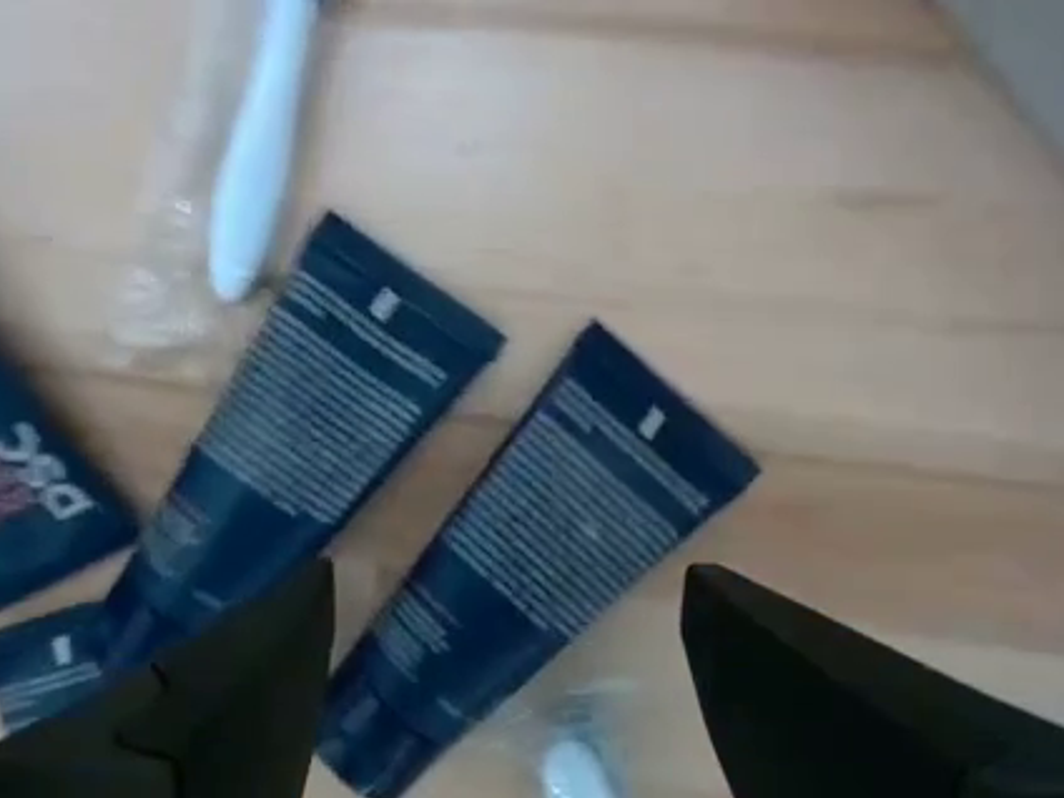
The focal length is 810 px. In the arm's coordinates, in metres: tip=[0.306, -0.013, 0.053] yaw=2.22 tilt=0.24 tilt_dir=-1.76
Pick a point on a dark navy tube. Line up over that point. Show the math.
Dark navy tube: at (613, 468)
Going straight down, the gripper lands at: (527, 504)
Error right in the picture ≈ 0.016 m
Error up in the picture ≈ 0.008 m
Picture right, in the arm's axes = (cos(yaw), sin(yaw)) = (cos(2.22), sin(2.22)) = (-0.605, 0.797)
Picture up, in the arm's axes = (-sin(yaw), cos(yaw)) = (-0.797, -0.605)
Move = error right × picture right + error up × picture up = 0.016 × (-0.605, 0.797) + 0.008 × (-0.797, -0.605) = (-0.016, 0.008) m
Target = tip + move = (0.306, -0.013) + (-0.016, 0.008) = (0.290, -0.005) m
Distance to move = √((-0.016)² + 0.008²) = 0.018 m
Lined up already (within 0.02 m)? 0.018 < 0.02, so yes
